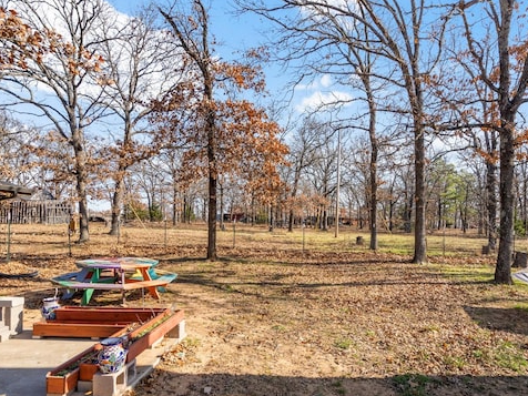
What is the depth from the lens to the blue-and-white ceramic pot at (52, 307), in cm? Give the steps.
Edges: (51, 296), (51, 320)
Real size across the view ≈ 34.6 cm
Size in pixels = 320 − 296 = 24 px
Focal length ≈ 360 px
Distance from the camera = focal length × real size ÷ size in pixels = 360 × 34.6 ÷ 24 = 519.0 cm
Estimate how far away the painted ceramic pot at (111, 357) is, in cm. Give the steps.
Edges: (113, 337), (113, 373)
Real size across the view ≈ 33.9 cm
Size in pixels = 373 − 337 = 36 px
Distance from the camera = focal length × real size ÷ size in pixels = 360 × 33.9 ÷ 36 = 339.0 cm
